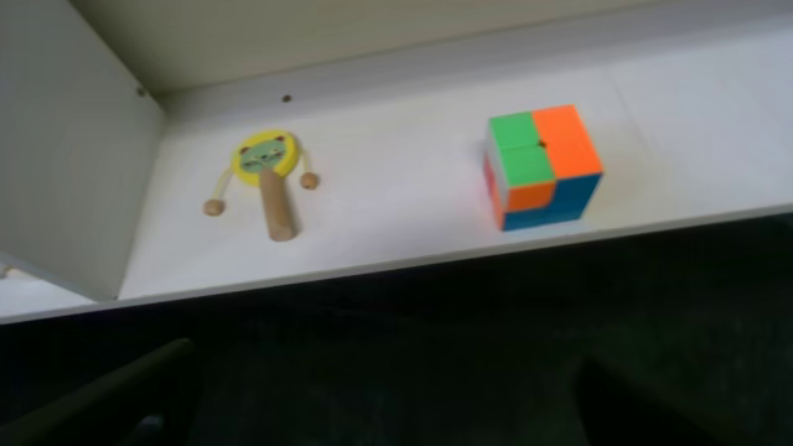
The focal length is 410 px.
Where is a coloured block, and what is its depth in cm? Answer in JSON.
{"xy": [513, 130], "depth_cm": 23.4}
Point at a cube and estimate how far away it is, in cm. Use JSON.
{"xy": [543, 167], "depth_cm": 21.8}
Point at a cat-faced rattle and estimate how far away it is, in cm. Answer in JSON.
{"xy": [265, 156], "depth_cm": 30.6}
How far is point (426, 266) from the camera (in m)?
0.261
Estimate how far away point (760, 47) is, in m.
0.310
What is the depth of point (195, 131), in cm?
34.2
